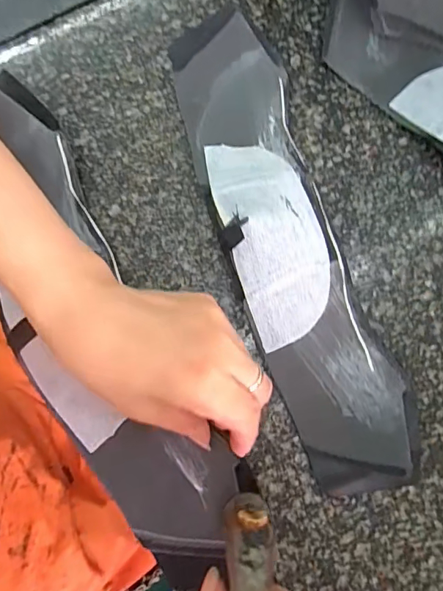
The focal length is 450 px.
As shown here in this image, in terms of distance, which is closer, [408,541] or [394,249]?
[408,541]

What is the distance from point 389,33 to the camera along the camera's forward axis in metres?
0.331

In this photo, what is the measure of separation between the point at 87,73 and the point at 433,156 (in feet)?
0.877

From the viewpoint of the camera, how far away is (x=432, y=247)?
310mm

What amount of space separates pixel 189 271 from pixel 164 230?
34mm

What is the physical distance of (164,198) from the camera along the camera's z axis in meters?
0.328

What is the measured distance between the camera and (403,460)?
0.268 metres

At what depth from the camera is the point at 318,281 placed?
0.282 m

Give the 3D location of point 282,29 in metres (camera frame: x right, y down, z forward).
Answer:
(0.049, -0.209, 0.353)

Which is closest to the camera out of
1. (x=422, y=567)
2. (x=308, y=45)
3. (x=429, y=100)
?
(x=422, y=567)

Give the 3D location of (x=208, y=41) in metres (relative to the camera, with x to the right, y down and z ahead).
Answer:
(-0.008, -0.191, 0.342)

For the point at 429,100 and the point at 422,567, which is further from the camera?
the point at 429,100

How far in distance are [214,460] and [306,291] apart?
12.1 centimetres

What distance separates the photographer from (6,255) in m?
0.233

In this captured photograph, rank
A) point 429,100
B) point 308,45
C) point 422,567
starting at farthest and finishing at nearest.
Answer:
point 308,45, point 429,100, point 422,567

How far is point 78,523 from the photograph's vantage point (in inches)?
15.67

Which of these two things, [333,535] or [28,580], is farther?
[28,580]

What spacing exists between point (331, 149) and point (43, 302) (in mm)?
225

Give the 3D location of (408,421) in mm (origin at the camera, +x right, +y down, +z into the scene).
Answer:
(123, 82, 286)

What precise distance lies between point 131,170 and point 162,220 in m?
0.045

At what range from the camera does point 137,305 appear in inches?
9.56

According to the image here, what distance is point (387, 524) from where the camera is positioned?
27.6 cm
